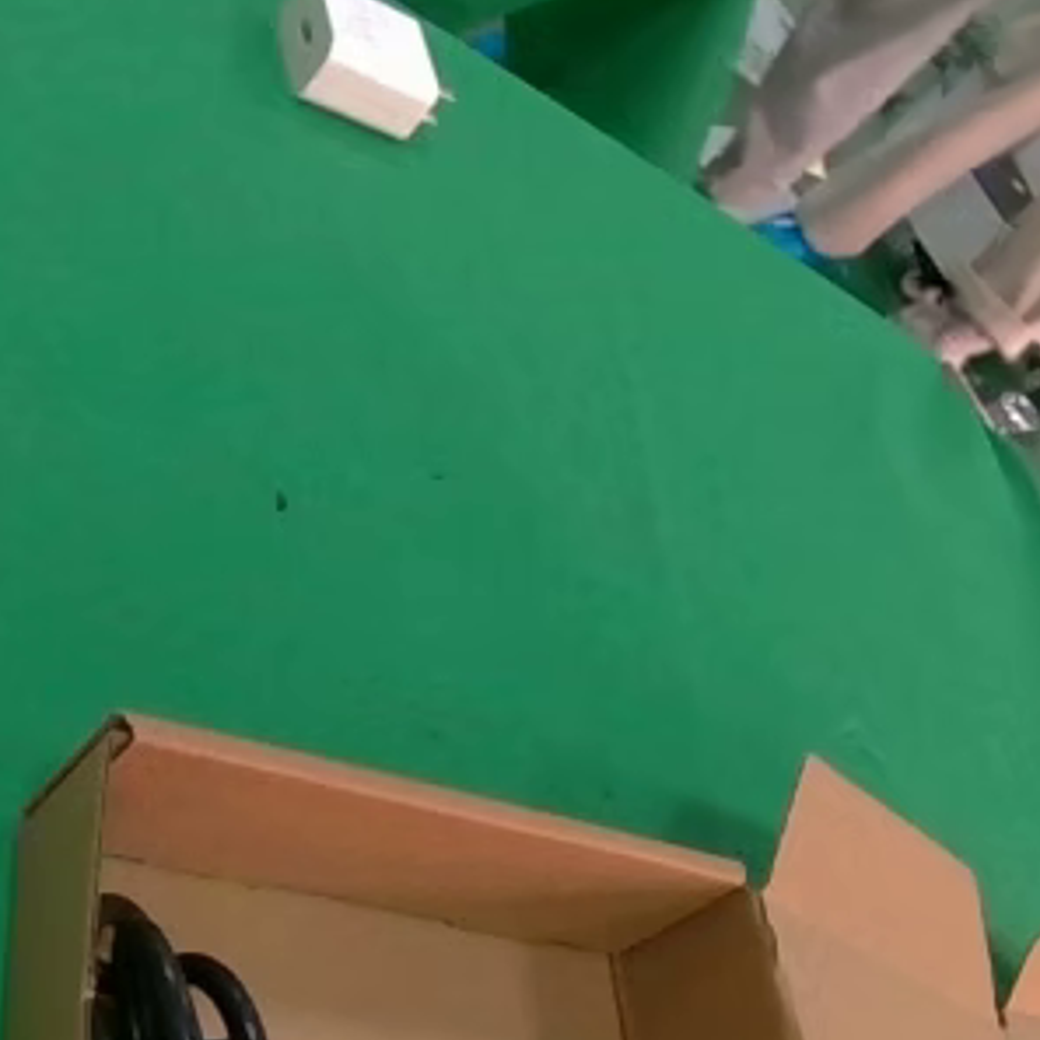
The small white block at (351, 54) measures 6.7 cm across.
